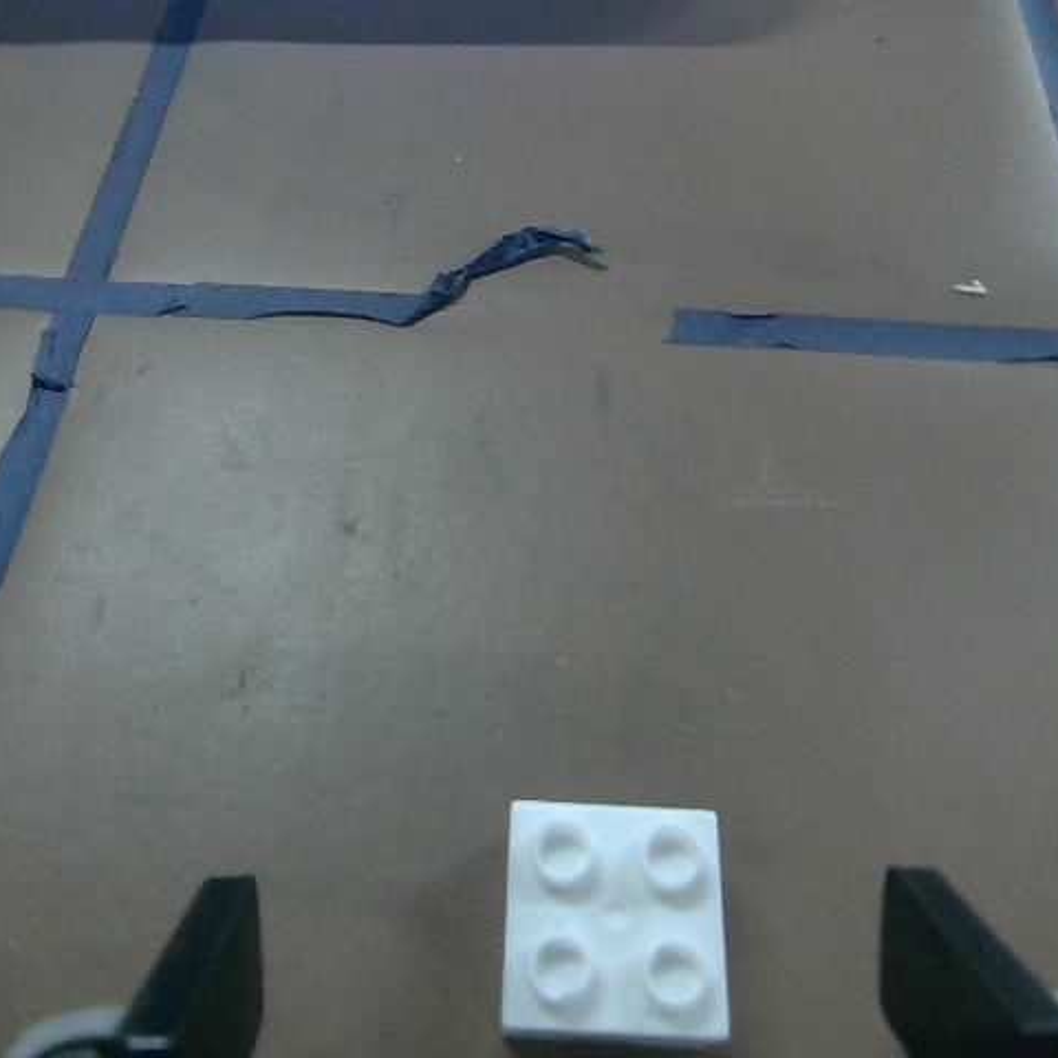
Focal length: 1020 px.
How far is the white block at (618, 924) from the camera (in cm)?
14.8
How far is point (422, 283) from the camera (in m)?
0.237
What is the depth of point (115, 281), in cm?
23.8
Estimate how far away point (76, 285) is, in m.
0.238
